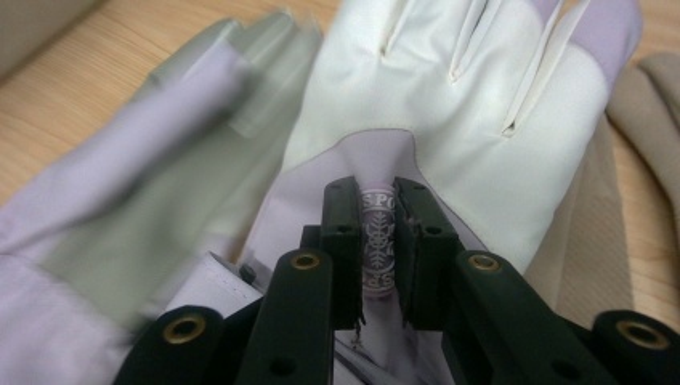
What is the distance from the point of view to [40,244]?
14.9 centimetres

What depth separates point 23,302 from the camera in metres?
0.132

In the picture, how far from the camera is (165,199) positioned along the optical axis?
0.169m

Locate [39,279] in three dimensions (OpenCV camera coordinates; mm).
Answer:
(-117, 34, 135)

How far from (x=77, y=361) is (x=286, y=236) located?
83mm

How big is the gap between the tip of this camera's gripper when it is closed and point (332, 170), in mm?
18

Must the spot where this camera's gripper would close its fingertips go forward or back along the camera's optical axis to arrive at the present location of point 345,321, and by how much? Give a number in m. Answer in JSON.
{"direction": "back", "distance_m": 0.033}

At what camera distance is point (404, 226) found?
8.5 cm

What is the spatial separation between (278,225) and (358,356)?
0.179 feet

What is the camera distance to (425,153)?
0.134 meters

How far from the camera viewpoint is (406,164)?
0.389ft

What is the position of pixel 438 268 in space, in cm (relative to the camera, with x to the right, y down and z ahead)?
(2.2, 1.7, 7.6)

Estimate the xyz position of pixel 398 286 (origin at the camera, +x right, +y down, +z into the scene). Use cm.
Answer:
(1.5, 2.4, 8.8)

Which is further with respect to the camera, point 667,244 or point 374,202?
point 667,244

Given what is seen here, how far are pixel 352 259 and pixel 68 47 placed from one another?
0.960 ft

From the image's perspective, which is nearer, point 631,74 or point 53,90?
point 631,74

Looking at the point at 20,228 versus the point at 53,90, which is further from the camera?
the point at 53,90

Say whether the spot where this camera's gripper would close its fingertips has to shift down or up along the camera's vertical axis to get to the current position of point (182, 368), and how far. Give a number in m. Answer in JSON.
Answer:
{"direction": "down", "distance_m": 0.018}

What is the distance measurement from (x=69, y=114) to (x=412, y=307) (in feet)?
0.822

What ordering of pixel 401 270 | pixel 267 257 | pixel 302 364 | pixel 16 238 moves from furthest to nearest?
pixel 16 238 → pixel 267 257 → pixel 401 270 → pixel 302 364

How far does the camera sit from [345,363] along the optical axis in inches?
3.26

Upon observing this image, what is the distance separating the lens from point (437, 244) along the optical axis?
0.075 m

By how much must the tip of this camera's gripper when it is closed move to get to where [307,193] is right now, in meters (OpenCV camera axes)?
(-0.020, -0.006, 0.007)

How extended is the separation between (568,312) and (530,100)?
91mm

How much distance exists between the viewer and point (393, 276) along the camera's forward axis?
0.094 meters

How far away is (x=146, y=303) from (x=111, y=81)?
17.4 cm

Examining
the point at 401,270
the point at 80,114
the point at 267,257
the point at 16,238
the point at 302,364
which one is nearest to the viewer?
the point at 302,364
